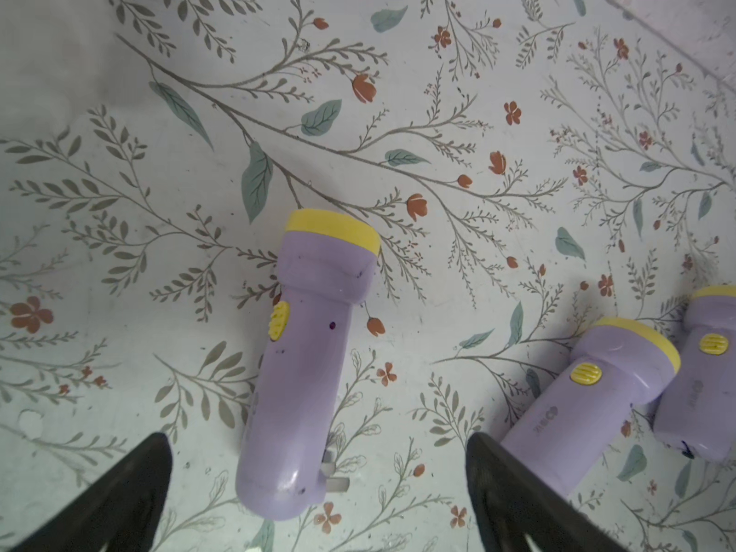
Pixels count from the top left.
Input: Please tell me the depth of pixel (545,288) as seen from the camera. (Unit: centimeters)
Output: The camera is 23.4 centimeters from pixel (545,288).
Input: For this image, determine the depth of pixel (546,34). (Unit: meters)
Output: Looks like 0.254 meters.
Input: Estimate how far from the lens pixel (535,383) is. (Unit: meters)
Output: I'd estimate 0.224 meters.
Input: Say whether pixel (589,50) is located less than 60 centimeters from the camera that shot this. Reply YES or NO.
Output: YES
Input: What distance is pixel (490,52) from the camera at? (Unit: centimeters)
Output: About 22.9 centimeters.
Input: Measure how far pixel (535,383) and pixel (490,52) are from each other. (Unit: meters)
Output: 0.214 meters
